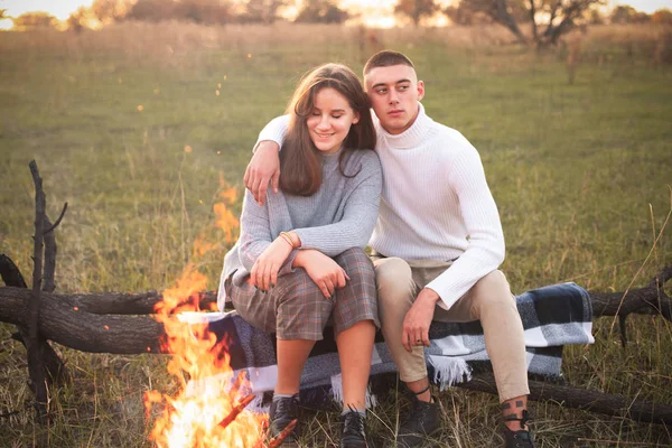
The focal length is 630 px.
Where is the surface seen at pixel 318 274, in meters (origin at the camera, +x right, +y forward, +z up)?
(-0.08, 2.88, -0.23)

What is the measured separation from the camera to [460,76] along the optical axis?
46.3 ft

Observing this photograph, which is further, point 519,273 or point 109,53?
point 109,53

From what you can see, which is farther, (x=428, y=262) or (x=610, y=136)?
(x=610, y=136)

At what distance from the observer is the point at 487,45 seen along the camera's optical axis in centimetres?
1573

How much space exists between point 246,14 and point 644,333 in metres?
14.0

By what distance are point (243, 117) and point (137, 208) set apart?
17.1 feet

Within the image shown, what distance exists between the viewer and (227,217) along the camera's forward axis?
21.5ft

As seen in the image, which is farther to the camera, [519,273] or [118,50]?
[118,50]

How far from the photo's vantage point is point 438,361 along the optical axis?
3.25 meters

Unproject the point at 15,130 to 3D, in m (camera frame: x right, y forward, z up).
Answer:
(-5.40, 10.65, 1.57)

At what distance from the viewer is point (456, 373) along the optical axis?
10.5 ft

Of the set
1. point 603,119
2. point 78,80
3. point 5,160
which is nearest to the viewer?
point 5,160

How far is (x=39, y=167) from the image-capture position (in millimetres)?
8953

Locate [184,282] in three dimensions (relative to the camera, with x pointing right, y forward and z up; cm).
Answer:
(-110, 457, -42)

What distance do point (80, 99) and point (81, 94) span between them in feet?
0.82

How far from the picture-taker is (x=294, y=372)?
9.94 feet

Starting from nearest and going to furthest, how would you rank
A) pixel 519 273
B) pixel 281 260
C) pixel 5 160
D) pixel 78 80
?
pixel 281 260, pixel 519 273, pixel 5 160, pixel 78 80

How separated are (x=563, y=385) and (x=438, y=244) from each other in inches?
38.5

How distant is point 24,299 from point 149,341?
2.13 ft

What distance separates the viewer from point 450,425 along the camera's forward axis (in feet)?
9.62

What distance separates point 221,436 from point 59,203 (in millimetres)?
5442

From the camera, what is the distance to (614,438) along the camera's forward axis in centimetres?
302
